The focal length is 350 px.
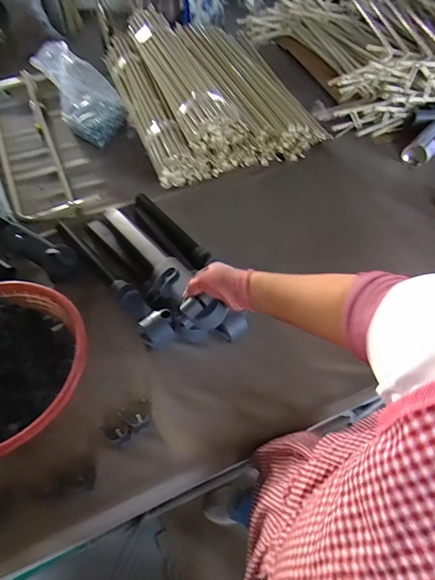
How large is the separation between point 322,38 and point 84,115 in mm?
959

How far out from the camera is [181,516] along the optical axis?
1.142m

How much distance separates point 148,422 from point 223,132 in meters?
0.682

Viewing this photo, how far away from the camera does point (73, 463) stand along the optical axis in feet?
1.870

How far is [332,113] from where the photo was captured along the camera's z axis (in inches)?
42.66

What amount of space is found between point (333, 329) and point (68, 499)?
1.570 feet

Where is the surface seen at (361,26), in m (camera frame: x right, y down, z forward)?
(0.546, -0.998, 1.346)

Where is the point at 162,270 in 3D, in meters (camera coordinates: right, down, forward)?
(-0.102, -0.036, 0.659)

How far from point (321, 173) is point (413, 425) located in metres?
0.944

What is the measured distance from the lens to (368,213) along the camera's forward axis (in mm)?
859

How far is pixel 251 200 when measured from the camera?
3.150ft

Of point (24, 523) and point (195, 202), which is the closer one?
point (24, 523)

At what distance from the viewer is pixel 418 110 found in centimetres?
104.3

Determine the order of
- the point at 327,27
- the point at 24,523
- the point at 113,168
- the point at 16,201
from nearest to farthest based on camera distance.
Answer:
the point at 24,523 < the point at 16,201 < the point at 113,168 < the point at 327,27

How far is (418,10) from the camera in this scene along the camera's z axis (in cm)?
137.4

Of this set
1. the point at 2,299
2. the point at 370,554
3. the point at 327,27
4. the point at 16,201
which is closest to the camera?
the point at 370,554

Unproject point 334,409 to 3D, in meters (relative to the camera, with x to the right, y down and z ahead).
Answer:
(0.211, 0.216, 0.641)

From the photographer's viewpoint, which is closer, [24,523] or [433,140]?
[24,523]

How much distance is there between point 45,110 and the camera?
111.3 centimetres

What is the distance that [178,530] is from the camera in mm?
1122

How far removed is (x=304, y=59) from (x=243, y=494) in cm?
153.5

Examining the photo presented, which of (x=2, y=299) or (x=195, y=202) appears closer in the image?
(x=2, y=299)

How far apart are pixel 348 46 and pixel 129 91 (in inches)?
32.39
